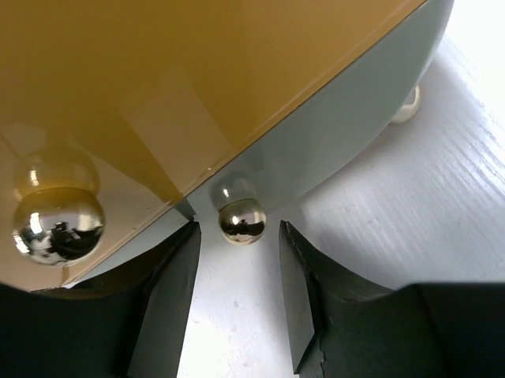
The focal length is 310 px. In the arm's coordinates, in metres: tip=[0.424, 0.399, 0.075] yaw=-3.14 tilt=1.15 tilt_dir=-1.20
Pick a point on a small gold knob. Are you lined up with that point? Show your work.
Small gold knob: pixel (241, 220)
Spot straight below the gripper: (239, 228)
Error right in the picture ≈ 0.013 m
Error up in the picture ≈ 0.002 m
Picture right, in the arm's axes = (cos(yaw), sin(yaw)) = (cos(-3.14), sin(-3.14)) = (-1.000, -0.002)
Picture up, in the arm's axes = (-sin(yaw), cos(yaw)) = (0.002, -1.000)
Move = error right × picture right + error up × picture up = 0.013 × (-1.000, -0.002) + 0.002 × (0.002, -1.000) = (-0.013, -0.002) m
Target = tip + move = (0.424, 0.399) + (-0.013, -0.002) = (0.411, 0.397) m
Length of the move = √((-0.013)² + (-0.002)²) = 0.013 m
Lined up (within 0.02 m)? 0.013 < 0.02, so yes
